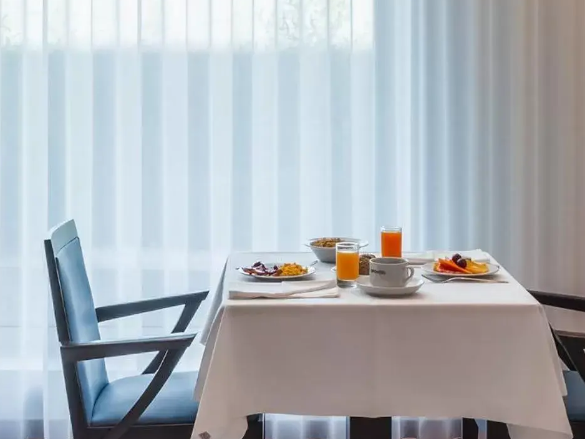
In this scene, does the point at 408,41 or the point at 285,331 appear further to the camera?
the point at 408,41

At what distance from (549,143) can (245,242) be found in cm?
112

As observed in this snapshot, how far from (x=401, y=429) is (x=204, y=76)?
1.43 meters

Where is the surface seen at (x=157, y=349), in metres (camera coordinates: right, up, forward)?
(-0.31, -0.30, 2.24)

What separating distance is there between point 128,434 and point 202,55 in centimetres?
155

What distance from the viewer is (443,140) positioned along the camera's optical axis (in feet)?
10.9

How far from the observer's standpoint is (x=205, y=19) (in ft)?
11.0

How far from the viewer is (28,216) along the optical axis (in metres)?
3.43

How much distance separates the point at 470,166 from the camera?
10.9ft

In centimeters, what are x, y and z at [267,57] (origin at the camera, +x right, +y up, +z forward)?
(-8, 57, 336)

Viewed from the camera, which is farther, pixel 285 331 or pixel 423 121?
pixel 423 121

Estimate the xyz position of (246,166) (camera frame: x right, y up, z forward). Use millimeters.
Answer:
(-158, 187, 3383)

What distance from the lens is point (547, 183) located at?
3.35 m

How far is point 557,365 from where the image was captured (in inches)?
82.2

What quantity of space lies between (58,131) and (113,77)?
0.88 feet

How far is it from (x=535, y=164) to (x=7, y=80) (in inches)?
72.9

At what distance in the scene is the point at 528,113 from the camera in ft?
10.9

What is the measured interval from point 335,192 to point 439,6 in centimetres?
74

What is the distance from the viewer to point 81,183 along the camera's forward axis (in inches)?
135

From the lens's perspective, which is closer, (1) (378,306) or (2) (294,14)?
(1) (378,306)

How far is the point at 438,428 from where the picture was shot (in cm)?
337
